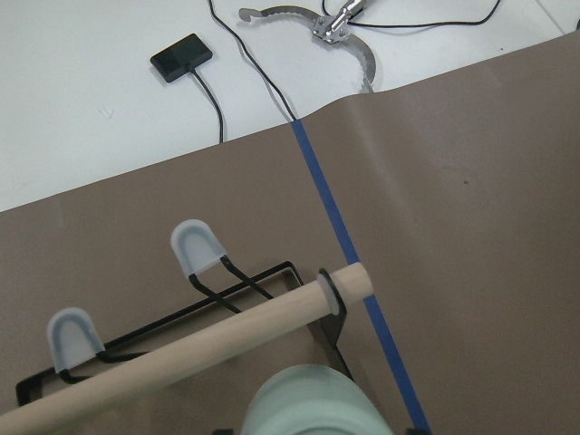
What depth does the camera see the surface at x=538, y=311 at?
327 mm
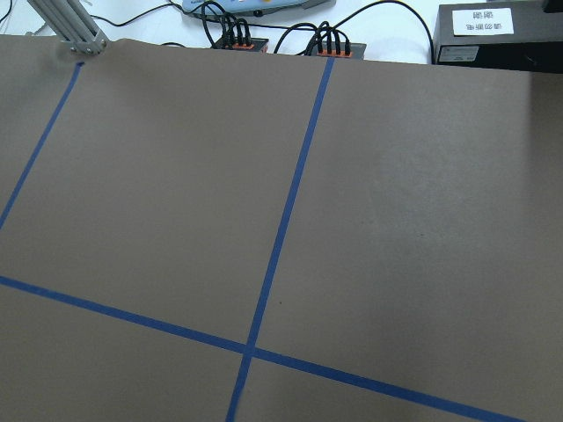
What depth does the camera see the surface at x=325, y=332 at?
427 mm
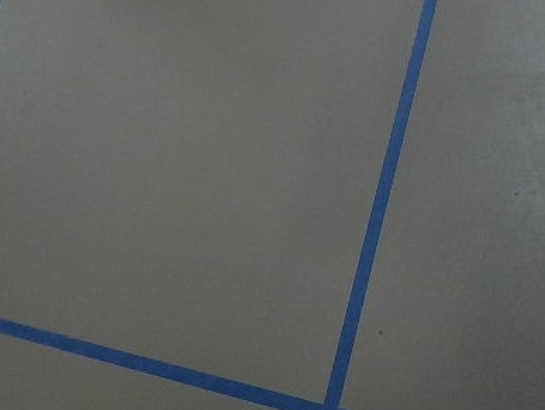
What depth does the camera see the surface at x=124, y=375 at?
463 mm
